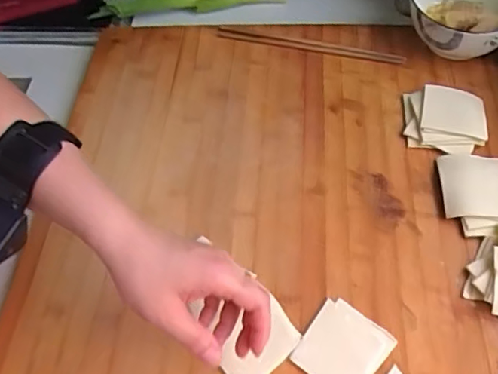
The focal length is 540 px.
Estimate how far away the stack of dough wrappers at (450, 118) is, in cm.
57.0
